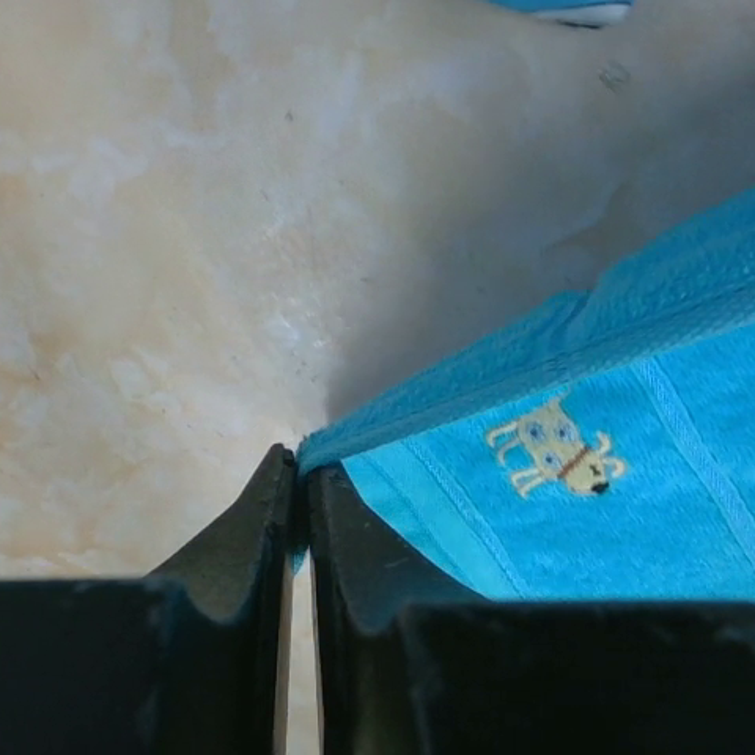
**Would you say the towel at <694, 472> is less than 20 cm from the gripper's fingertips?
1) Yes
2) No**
1

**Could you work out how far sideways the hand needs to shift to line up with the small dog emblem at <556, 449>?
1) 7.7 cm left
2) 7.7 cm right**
2

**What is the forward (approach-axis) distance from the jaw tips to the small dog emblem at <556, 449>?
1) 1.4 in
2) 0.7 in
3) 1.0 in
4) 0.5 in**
1

